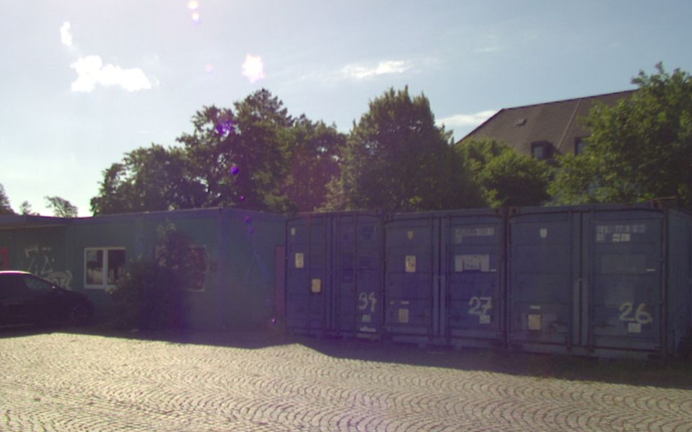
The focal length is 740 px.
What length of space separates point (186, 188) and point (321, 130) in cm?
3167

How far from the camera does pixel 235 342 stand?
15.8m

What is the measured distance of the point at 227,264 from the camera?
59.3 ft

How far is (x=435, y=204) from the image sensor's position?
42.5 m

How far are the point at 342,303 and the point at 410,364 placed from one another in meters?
3.26

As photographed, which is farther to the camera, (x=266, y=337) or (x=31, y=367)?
(x=266, y=337)

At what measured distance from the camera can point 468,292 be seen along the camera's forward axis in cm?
1397

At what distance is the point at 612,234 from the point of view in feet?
41.7

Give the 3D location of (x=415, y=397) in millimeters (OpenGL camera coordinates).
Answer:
(851, -2215, -9346)

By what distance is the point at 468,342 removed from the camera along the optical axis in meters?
13.9

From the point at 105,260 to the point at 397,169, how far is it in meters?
24.5

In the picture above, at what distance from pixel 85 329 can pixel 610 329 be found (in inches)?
507

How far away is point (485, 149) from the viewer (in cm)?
6918

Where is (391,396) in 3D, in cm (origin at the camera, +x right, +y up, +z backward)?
(56, -220, -934)

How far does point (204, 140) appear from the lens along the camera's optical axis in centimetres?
5109

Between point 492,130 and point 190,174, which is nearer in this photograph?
point 190,174

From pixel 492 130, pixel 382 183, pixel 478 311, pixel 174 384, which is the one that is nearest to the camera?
pixel 174 384

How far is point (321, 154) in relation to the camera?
7977 cm

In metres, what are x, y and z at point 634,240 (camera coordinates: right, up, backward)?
(4.56, -0.39, -12.54)

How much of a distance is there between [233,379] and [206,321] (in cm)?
784

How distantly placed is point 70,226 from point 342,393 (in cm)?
1423

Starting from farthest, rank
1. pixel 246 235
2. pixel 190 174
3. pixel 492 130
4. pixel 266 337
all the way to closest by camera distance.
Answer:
pixel 492 130 → pixel 190 174 → pixel 246 235 → pixel 266 337
